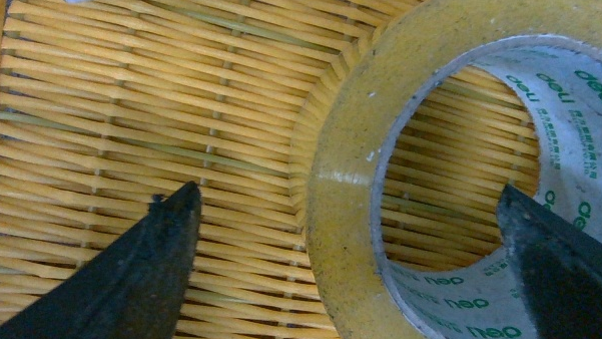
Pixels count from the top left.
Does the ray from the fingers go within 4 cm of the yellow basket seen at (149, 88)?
no
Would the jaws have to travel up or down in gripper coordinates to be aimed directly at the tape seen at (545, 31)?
up
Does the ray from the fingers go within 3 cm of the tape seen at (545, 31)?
no
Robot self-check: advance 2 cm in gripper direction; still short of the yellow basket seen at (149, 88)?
yes
